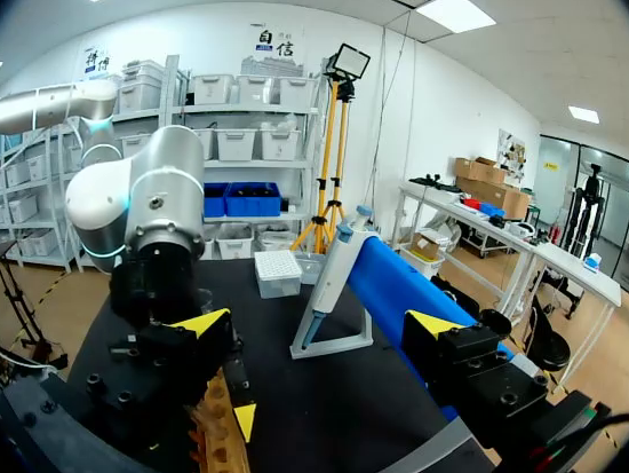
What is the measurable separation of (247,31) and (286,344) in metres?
2.531

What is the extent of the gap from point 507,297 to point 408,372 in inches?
57.29

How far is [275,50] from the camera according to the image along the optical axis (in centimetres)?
178.1

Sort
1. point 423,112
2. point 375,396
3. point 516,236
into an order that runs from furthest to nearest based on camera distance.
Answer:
point 423,112
point 516,236
point 375,396

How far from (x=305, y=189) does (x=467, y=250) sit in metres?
2.309

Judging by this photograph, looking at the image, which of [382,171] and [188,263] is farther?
[382,171]

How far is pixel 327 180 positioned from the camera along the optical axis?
231.4 centimetres

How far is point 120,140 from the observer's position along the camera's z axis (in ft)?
4.429

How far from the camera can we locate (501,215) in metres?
1.452

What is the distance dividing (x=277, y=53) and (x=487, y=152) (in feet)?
11.038

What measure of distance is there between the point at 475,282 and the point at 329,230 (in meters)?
1.624

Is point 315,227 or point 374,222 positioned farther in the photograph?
point 374,222

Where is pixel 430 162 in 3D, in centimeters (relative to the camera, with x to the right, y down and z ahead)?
(148.0, -94.2, 272.4)

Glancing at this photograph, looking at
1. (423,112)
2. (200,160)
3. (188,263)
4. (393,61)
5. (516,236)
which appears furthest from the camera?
(423,112)

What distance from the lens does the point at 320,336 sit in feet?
1.555

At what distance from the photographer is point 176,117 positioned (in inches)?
59.11

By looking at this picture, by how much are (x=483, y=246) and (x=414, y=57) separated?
2475 mm

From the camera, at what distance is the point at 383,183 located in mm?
2649

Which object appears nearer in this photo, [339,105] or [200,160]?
[200,160]

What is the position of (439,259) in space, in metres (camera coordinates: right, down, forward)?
(1.179, 0.223, 2.056)

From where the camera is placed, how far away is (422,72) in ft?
7.283

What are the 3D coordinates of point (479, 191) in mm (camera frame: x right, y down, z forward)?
(2112, -556, 2526)

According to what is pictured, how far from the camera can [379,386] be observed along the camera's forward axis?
35.2 cm
